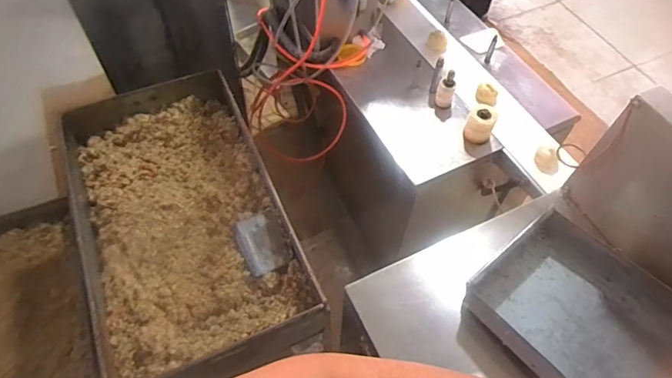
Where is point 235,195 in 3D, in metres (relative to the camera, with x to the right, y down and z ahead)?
(-0.249, 0.018, 1.147)

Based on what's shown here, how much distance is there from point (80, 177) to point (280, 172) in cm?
76.1

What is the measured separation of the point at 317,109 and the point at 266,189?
65.3cm

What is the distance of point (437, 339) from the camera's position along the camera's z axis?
2.093ft

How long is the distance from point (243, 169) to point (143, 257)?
12.37 inches

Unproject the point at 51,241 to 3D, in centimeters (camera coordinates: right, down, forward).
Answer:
(-87.1, 16.1, 142.1)

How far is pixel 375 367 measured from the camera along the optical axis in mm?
334

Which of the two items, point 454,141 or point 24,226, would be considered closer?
point 454,141

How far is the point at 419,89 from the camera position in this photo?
49.41 inches

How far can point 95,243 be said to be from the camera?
1.060m

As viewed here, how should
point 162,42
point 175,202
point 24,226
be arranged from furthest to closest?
point 162,42, point 24,226, point 175,202

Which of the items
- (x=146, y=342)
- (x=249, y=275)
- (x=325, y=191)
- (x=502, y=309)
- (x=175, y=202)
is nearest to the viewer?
(x=502, y=309)

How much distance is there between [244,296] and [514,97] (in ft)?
2.938

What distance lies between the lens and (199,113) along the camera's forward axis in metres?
1.351

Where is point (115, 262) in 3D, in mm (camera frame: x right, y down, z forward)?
(-492, 164, 1030)

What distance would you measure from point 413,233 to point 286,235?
391mm

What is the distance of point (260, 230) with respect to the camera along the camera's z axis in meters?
1.080

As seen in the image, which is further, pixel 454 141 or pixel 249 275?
pixel 454 141

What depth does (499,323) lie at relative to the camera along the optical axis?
611 mm

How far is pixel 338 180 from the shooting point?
1.819 metres

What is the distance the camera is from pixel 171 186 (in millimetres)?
1185

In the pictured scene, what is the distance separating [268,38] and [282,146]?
1.527ft
